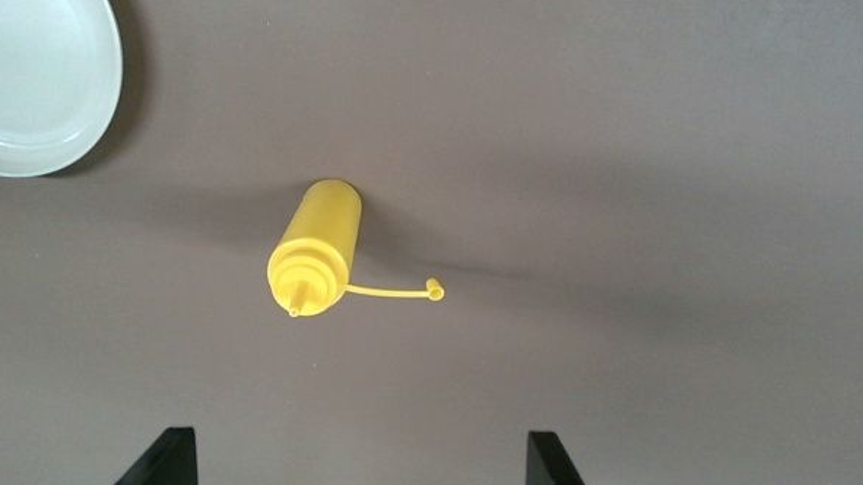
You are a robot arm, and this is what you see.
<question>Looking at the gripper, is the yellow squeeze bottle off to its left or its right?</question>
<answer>Left</answer>
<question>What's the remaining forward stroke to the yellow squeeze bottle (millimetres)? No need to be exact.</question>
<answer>162 millimeters</answer>
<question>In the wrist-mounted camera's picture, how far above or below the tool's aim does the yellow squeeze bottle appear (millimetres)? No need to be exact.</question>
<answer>Up by 31 millimeters</answer>
